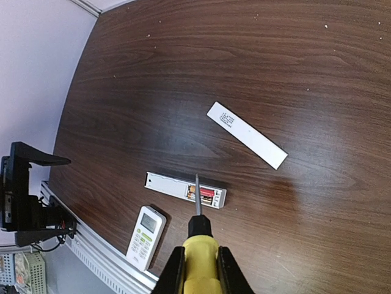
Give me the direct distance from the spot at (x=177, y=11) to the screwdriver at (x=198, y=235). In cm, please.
around 52.2 cm
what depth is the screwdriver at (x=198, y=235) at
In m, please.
around 0.100 m
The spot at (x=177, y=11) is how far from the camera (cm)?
around 44.7 cm
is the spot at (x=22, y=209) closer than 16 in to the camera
yes
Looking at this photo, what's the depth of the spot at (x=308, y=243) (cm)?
around 25.6 cm
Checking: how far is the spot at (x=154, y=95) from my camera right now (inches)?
around 16.9 in
